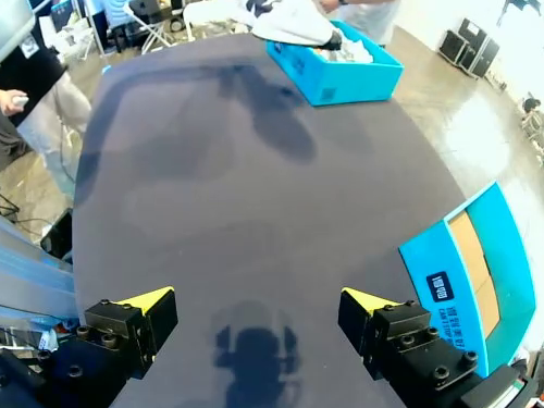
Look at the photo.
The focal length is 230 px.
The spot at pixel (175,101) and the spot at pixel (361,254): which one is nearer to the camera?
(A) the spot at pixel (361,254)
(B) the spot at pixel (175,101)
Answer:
A
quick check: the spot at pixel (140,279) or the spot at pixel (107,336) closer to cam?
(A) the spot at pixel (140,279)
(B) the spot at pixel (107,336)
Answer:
B
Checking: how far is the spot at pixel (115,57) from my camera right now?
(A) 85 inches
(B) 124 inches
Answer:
A
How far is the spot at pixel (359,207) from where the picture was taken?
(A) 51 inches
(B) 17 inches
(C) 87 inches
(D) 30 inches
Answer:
B
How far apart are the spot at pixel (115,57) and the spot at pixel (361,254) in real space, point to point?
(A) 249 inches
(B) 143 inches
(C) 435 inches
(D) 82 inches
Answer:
B
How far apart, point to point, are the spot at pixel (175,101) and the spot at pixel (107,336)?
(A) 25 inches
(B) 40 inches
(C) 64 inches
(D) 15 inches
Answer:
A
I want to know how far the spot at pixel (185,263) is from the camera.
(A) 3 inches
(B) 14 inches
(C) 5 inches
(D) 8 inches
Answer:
B
